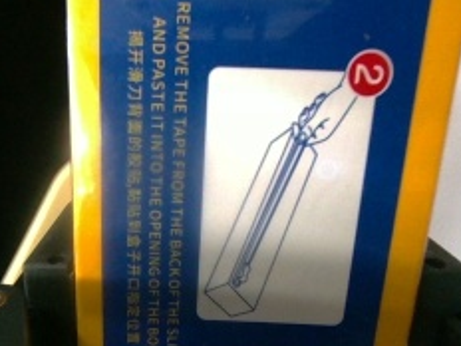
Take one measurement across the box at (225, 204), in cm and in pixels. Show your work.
True span ≈ 5.6 cm
Edges: (74, 204), (430, 204)
Span in pixels = 430 - 74 = 356 px
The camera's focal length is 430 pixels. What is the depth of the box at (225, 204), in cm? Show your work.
Depth = focal length × true span / span in pixels = 430 × 5.6 / 356 = 6.8 cm
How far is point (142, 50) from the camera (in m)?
0.064
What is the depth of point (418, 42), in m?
0.061
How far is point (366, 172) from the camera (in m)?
0.066
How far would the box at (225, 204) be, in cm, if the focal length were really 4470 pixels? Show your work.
Depth = focal length × true span / span in pixels = 4470 × 5.6 / 356 = 70.3 cm
